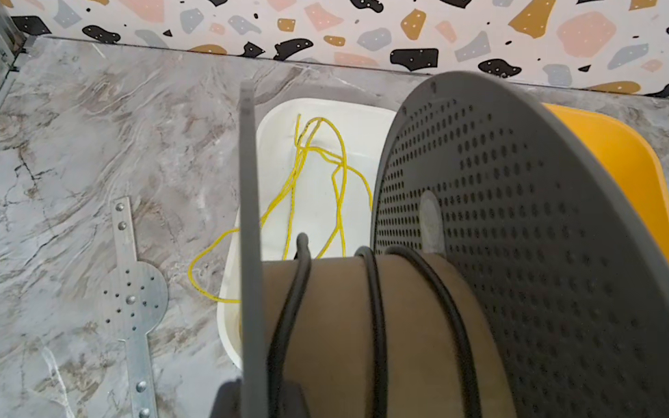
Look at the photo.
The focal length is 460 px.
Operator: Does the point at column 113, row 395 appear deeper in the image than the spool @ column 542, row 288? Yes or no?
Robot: yes
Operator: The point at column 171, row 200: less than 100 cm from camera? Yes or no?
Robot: yes
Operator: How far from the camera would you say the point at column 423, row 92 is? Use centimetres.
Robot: 16.4 cm
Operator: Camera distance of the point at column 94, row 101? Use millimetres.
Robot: 492 mm
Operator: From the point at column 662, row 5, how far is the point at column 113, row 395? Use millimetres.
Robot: 620 mm
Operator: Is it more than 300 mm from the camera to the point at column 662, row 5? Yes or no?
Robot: yes
